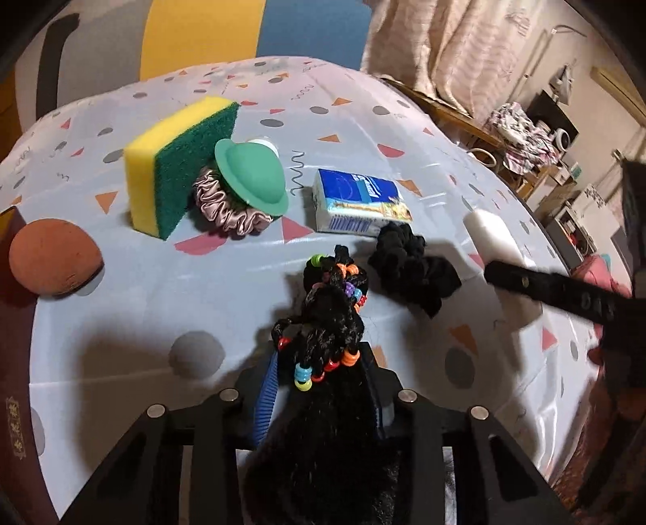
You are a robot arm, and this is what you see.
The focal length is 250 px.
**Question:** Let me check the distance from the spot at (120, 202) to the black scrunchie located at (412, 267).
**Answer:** About 22.8cm

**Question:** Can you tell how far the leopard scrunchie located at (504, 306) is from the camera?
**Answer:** Not in the image

